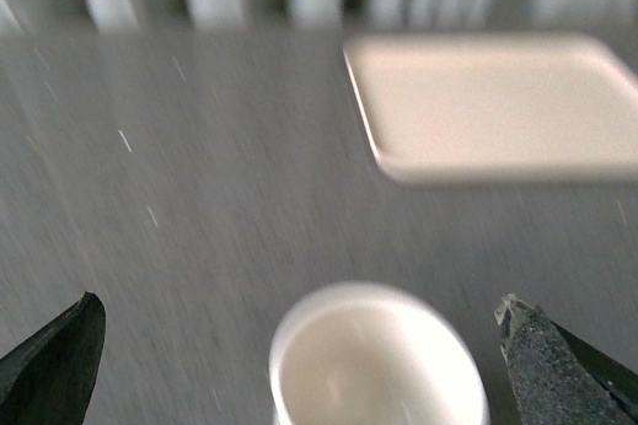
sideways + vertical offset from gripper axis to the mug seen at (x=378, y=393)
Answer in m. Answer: 0.066 m to the right and 0.173 m down
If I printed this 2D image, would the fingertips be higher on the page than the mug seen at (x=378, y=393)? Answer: yes
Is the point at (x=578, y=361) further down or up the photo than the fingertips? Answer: down
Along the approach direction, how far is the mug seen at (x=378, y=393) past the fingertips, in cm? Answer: 12.2 cm
